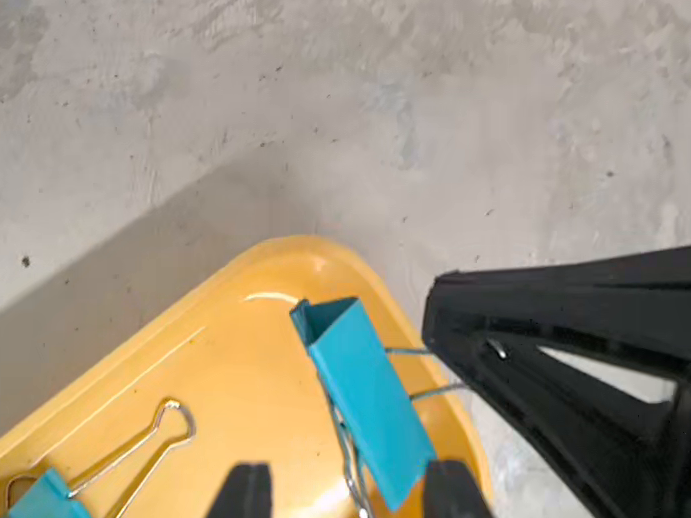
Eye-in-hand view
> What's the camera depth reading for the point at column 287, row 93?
Seen from the camera, the point at column 287, row 93 lies at a depth of 15.0 in.
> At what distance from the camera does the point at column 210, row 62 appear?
The camera is separated from the point at column 210, row 62 by 14.4 in.
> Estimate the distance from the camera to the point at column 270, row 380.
Relative to the camera, the point at column 270, row 380 sits at a depth of 14.0 in.
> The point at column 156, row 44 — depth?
The camera sees the point at column 156, row 44 at a depth of 13.9 in.
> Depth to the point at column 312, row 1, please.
Relative to the camera, the point at column 312, row 1 sits at a depth of 15.5 in.
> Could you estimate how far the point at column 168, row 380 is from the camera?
The camera sees the point at column 168, row 380 at a depth of 13.3 in.
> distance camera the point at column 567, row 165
Judging by eye, the point at column 567, row 165 is 17.7 in from the camera.
